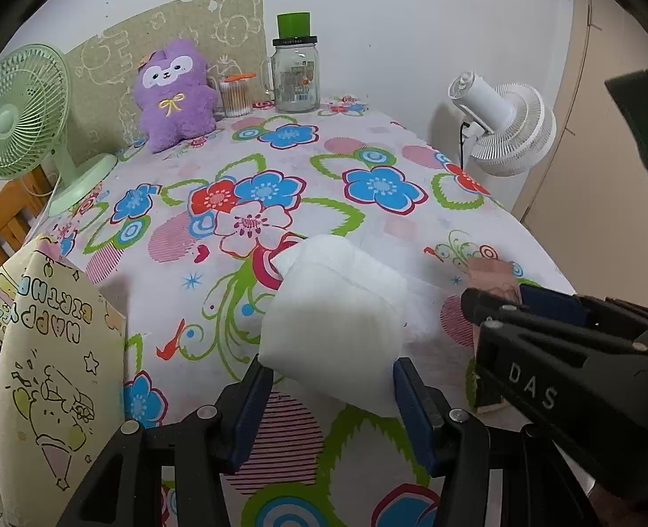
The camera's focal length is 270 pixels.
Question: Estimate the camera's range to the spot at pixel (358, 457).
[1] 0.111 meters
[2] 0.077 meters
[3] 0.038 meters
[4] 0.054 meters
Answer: 1

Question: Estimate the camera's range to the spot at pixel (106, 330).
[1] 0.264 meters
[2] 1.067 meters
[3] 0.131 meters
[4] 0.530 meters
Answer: 3

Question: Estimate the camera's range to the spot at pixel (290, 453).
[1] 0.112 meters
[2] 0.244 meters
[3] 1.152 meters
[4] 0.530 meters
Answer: 1

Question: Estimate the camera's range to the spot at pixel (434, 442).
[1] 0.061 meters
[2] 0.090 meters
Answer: 1

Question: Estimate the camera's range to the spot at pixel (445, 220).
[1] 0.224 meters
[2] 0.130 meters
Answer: 1

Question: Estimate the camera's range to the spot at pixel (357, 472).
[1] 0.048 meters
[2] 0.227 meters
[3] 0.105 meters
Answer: 3

